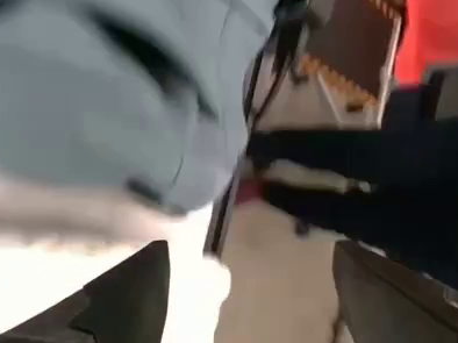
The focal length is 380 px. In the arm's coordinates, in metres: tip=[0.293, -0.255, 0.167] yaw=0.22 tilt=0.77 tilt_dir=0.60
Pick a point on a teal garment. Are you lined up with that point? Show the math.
Teal garment: pixel (19, 91)
Where the gripper would land if lowered straight down: (67, 211)
Error right in the image ≈ -0.027 m
Error up in the image ≈ 0.063 m
Image right, in the arm's axes = (cos(yaw), sin(yaw)) = (cos(0.22), sin(0.22)) = (0.976, 0.218)
Image up, in the arm's axes = (-sin(yaw), cos(yaw)) = (-0.218, 0.976)
Move = error right * image right + error up * image up = -0.027 * (0.976, 0.218) + 0.063 * (-0.218, 0.976) = (-0.040, 0.056) m
Target = tip + move = (0.293, -0.255) + (-0.040, 0.056) = (0.253, -0.199) m
Distance to move = sqrt((-0.040)^2 + 0.056^2) = 0.069 m
Lined up (within 0.02 m)? 0.069 >= 0.02, so no
